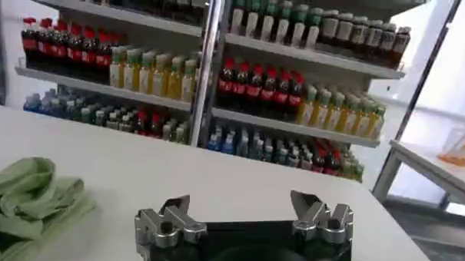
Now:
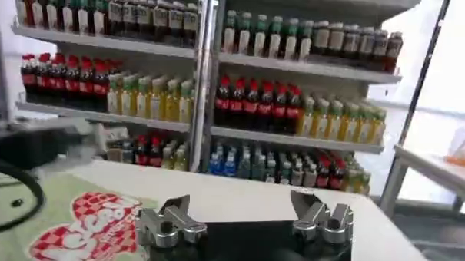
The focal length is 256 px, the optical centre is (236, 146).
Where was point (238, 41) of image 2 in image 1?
[246, 23]
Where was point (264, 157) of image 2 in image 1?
[262, 142]
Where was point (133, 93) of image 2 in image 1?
[136, 67]
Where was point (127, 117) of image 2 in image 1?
[128, 91]
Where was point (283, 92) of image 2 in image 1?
[287, 79]
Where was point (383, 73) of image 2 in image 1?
[387, 68]
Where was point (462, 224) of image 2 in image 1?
[447, 223]
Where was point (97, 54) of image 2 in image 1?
[101, 24]
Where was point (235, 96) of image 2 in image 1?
[238, 79]
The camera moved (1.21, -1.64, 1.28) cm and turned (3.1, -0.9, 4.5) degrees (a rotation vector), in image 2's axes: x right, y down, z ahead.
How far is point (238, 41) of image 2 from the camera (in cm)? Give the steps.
Same point in image 1: (246, 23)
Lens distortion: small
Without the rotation = (246, 23) rotated by (-3.1, 0.9, -4.5) degrees = (241, 39)
Disparity in x = 241 − 238 = 3 px, too small to triangulate
Estimated depth ≈ 124.4 cm
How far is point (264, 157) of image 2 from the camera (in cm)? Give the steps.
Same point in image 1: (262, 142)
Lens distortion: small
Without the rotation = (262, 142) rotated by (-3.1, 0.9, -4.5) degrees = (266, 154)
Disparity in y = 154 − 157 = -3 px, too small to triangulate
Estimated depth ≈ 134.6 cm
